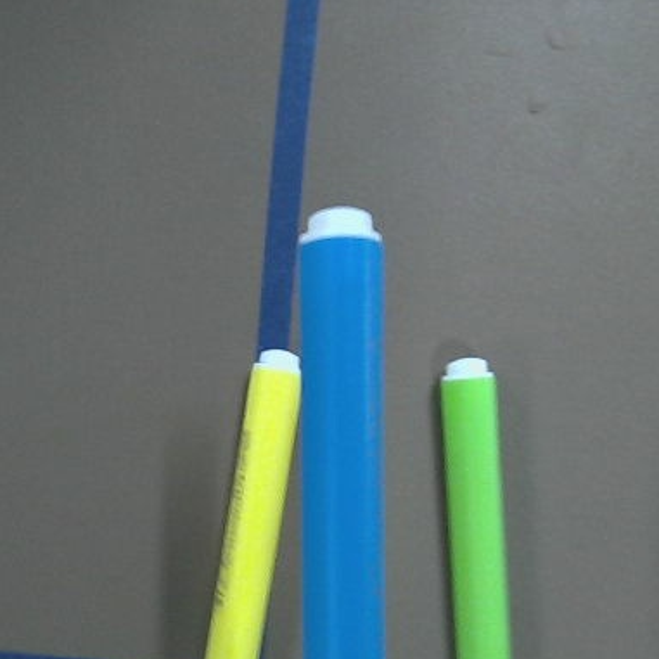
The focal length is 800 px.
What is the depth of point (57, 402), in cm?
27.0
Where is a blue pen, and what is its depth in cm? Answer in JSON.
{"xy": [343, 488], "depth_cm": 13.4}
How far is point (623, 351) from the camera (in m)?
0.265
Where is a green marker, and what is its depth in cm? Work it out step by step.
Location: (478, 559)
Edges: (451, 586), (508, 583)
Apparent span = √((508 - 451)² + (586 - 583)²) = 57 px
True span ≈ 1.8 cm
Depth = focal length · true span / apparent span = 800 · 1.8 / 57 = 25.3 cm
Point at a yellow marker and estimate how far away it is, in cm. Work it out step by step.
Location: (244, 566)
Edges: (219, 570), (272, 578)
Apparent span = √((272 - 219)² + (578 - 570)²) = 54 px
True span ≈ 1.6 cm
Depth = focal length · true span / apparent span = 800 · 1.6 / 54 = 23.7 cm
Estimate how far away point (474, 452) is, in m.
0.253
